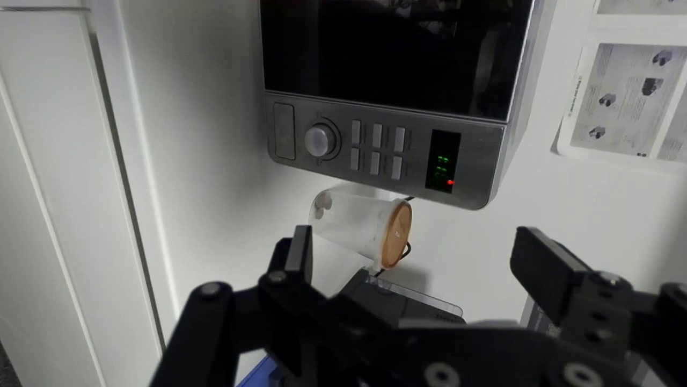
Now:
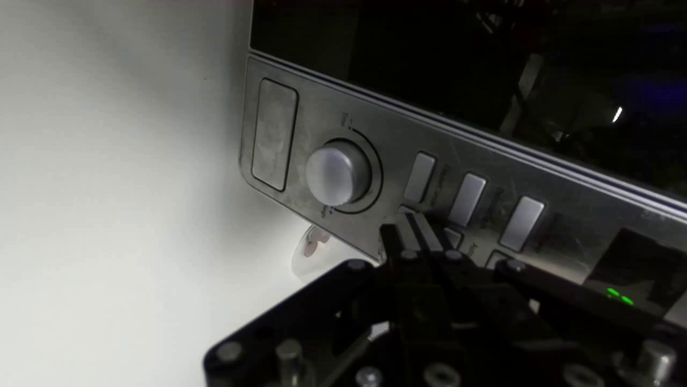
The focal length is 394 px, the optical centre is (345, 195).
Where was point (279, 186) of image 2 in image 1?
[292, 157]
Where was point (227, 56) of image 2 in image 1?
[253, 95]
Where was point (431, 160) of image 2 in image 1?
[358, 122]
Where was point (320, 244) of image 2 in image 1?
[325, 210]
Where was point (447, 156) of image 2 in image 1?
[364, 118]
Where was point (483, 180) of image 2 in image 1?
[380, 125]
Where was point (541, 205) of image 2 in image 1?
[404, 129]
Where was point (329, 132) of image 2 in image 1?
[312, 121]
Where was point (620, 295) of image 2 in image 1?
[443, 158]
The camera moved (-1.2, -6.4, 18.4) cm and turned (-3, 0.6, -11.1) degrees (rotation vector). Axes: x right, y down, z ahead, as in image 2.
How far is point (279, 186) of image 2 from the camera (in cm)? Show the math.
Match in image 1: (292, 157)
Lens distortion: small
With the camera's turn undone = (292, 157) rotated by (3, -0.6, 11.1) degrees = (298, 126)
Shift in y = 126 - 186 = -60 px
Pixels from centre = 126 - 195 = -69 px
Depth = (focal length * move down - pixels from centre * move ahead) / shift = (394 * (-6.4) - (-69) * 18.4) / (-60) = (-2521.6 - (-1269.6)) / (-60) = -1252 / (-60) = 20.9 cm
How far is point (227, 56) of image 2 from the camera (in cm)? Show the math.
Match in image 1: (253, 95)
Lens distortion: small
With the camera's turn undone = (253, 95) rotated by (3, -0.6, 11.1) degrees = (271, 56)
Shift in x = 271 - 227 = 44 px
Pixels from centre = 271 - 345 = -74 px
Depth = (focal length * move right - pixels from centre * move ahead) / shift = (394 * (-1.2) - (-74) * 18.4) / 44 = (-472.8 - (-1361.6)) / 44 = 888.8 / 44 = 20.2 cm
